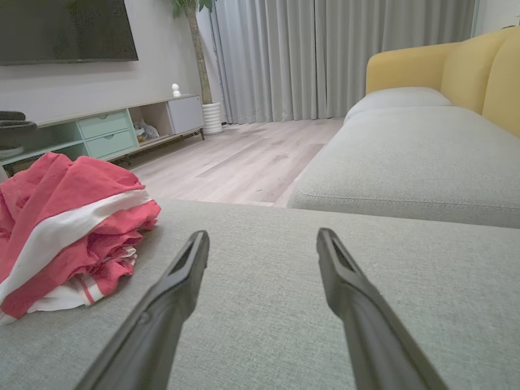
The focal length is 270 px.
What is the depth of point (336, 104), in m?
3.38
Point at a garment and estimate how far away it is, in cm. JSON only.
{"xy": [63, 228], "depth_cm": 25.1}
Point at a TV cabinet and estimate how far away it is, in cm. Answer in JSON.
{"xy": [107, 135], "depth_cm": 204.9}
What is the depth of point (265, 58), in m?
3.45
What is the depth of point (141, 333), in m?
0.07
